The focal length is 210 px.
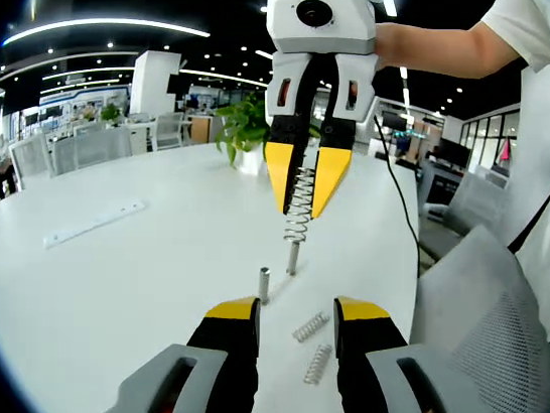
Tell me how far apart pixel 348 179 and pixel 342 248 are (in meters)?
0.531

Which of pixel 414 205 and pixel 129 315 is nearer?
pixel 129 315

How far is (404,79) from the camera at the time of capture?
13.897 ft

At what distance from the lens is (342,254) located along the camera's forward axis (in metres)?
0.378

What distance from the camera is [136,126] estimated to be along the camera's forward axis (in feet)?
7.829

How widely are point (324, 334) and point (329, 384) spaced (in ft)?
0.223

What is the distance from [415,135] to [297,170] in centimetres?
567.5

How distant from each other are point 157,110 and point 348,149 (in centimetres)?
606.4

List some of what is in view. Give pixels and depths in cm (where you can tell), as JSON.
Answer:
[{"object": "held spring", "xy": [300, 208]}, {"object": "pin", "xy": [293, 257], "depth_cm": 30.4}]

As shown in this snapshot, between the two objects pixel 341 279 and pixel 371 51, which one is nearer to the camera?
pixel 371 51

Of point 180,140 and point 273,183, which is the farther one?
point 180,140

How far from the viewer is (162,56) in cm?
401.0

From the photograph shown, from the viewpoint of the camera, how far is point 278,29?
0.365 feet

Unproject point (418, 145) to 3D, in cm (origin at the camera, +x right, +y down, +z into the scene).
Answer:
(356.3, -155.1, 432.3)

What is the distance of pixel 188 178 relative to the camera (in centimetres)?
65.0

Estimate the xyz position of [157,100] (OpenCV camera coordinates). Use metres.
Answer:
(-3.131, -2.754, 4.491)

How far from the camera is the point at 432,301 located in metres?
0.245

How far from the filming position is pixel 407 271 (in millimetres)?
337
